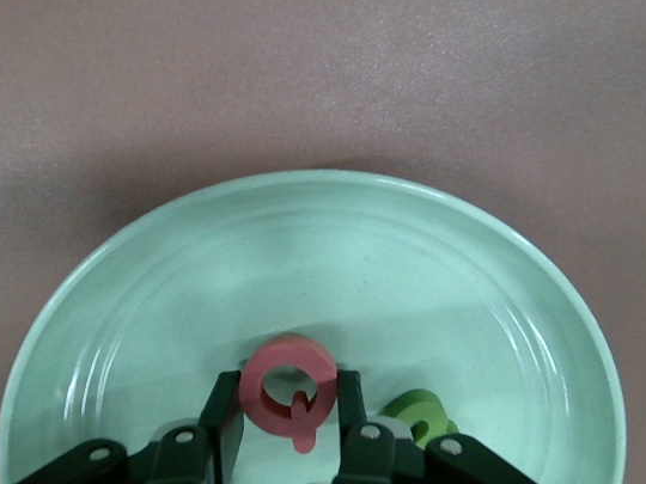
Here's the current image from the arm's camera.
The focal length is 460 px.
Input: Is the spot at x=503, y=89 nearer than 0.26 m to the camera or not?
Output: yes
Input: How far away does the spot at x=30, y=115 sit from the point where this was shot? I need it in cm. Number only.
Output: 14.6
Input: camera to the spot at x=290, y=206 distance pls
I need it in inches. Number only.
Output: 5.6
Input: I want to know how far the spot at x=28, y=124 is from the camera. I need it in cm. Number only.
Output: 14.6
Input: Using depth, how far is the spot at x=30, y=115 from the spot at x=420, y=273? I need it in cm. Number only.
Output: 13.8
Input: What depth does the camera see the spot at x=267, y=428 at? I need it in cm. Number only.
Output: 15.2
